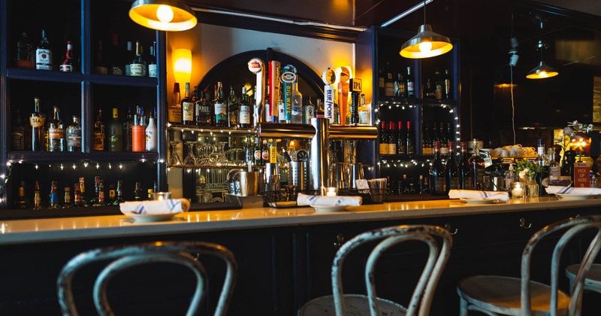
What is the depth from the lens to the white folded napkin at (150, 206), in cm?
130.7
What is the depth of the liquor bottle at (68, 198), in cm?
275.1
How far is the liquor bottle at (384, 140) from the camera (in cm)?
375.6
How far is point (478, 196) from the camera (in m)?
1.836
